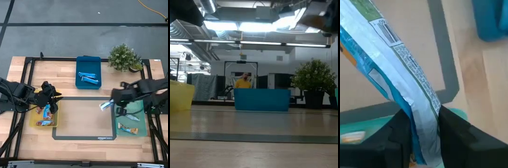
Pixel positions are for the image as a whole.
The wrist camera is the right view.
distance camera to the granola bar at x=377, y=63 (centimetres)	8.1
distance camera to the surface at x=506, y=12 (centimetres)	29.2
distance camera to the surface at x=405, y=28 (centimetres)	28.8
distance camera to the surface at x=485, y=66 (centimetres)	31.3
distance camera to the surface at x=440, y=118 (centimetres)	9.2
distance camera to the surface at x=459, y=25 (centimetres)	30.2
